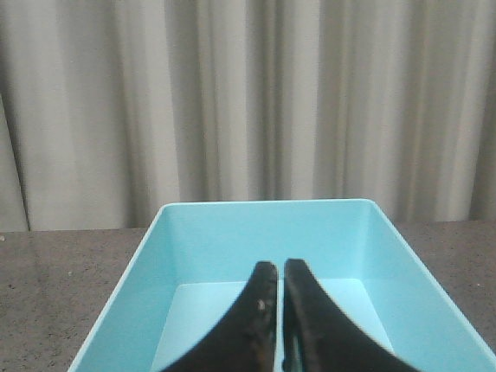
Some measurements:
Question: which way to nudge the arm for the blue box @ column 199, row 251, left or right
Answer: Going by the photo, left.

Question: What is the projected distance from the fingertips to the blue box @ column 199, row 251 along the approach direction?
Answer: About 341mm, forward only.

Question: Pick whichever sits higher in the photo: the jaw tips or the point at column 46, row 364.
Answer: In the photo, the jaw tips appear higher than the point at column 46, row 364.

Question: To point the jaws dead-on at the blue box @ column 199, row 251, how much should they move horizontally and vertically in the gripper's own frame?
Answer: The gripper should go 85mm left and 167mm down.

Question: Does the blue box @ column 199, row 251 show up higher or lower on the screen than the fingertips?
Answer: In the image, the blue box @ column 199, row 251 appears higher than the fingertips.

